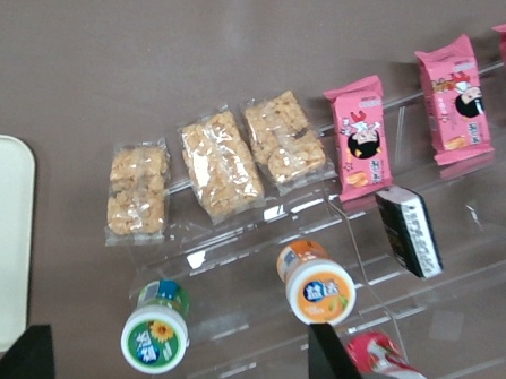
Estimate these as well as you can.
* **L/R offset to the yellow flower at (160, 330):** Left 3 cm
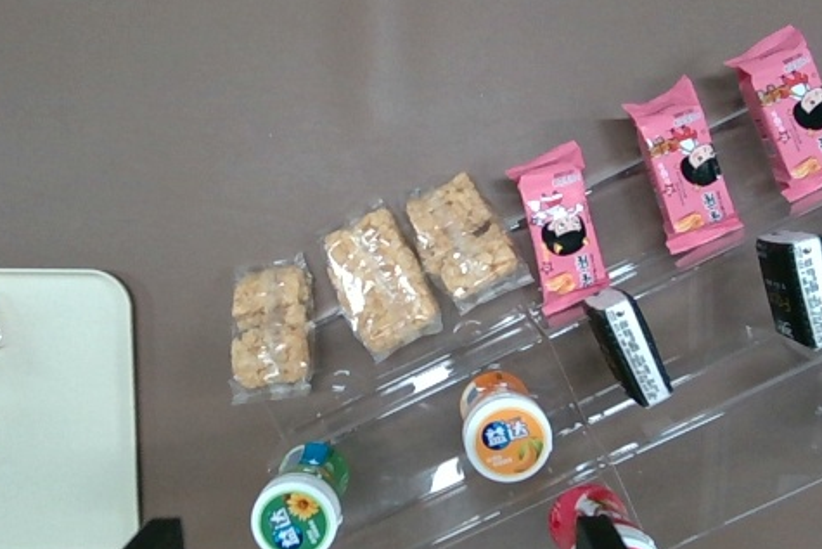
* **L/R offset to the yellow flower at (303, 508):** Left 7 cm
